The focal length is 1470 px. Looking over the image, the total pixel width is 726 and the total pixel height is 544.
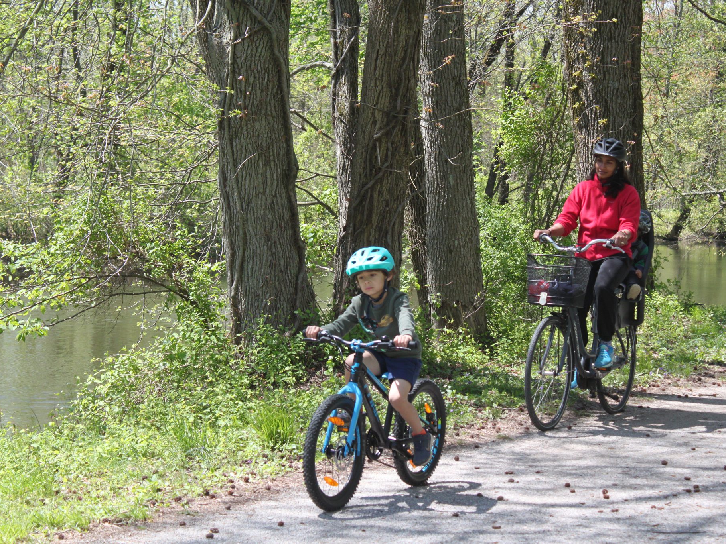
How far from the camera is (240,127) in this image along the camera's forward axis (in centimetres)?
1495

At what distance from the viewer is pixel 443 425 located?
10090mm

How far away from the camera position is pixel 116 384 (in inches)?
662

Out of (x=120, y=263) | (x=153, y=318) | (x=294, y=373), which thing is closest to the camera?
(x=294, y=373)

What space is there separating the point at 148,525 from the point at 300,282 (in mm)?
7435

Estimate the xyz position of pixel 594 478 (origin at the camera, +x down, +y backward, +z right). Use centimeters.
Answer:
(139, -987, 155)

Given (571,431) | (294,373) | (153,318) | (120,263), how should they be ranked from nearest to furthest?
(571,431), (294,373), (120,263), (153,318)

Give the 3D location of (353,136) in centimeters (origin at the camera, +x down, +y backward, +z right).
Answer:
(-159, -1727, -11)

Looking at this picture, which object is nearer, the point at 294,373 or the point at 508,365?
the point at 294,373

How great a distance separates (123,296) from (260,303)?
6.76m

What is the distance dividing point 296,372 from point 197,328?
176 centimetres

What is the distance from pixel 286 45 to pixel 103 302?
18.9 ft

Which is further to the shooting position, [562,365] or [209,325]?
[209,325]

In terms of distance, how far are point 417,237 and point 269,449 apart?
13.9 meters

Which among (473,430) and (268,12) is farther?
(268,12)

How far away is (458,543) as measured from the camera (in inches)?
303

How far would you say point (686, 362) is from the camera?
17.9 metres

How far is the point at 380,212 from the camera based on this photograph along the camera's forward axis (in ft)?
55.8

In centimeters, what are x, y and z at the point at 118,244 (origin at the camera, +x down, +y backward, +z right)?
(-34, -1839, -306)

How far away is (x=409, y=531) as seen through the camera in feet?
26.4

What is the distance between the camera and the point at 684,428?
12504mm

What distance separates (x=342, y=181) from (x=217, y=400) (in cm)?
475

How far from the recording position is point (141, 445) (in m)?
11.6
